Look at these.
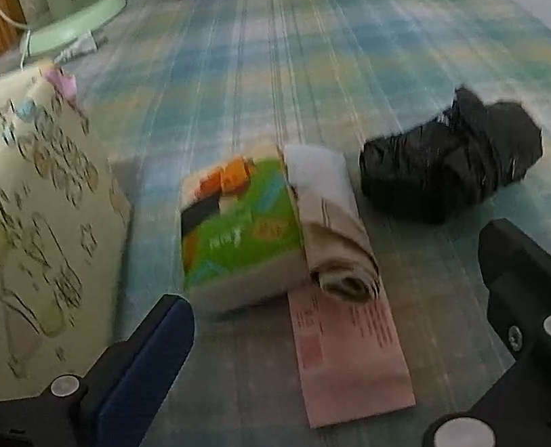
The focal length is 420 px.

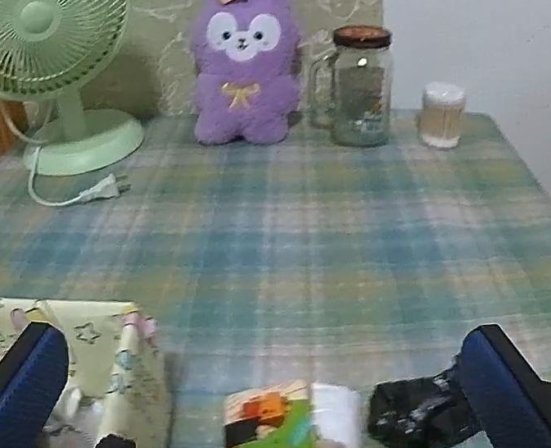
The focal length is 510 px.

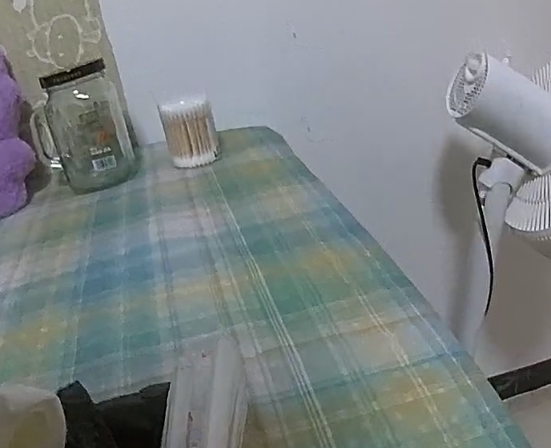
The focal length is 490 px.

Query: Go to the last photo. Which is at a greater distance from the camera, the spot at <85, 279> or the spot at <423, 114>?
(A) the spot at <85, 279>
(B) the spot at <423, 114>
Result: (B)
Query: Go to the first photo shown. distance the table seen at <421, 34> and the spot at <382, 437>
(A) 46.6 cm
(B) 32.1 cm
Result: (B)
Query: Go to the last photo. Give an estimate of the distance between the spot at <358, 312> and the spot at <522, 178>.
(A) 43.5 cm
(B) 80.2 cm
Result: (A)
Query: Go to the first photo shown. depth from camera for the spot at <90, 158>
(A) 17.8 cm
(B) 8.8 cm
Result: (A)
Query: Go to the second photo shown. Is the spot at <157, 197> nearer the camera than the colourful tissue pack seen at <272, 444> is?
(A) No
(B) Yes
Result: (A)
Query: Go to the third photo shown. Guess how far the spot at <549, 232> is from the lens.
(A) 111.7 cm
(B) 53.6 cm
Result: (B)
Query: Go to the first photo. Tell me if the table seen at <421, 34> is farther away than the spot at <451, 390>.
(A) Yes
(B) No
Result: (A)
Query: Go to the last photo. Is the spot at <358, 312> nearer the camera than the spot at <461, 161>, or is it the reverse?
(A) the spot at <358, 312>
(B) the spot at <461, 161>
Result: (A)
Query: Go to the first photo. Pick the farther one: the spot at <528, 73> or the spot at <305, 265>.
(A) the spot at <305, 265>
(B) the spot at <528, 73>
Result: (B)
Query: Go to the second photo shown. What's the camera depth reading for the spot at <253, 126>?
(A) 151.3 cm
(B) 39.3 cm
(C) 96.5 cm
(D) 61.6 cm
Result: (D)
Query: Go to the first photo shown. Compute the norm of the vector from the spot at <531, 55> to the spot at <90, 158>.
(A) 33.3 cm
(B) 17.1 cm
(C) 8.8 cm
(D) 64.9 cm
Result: (A)
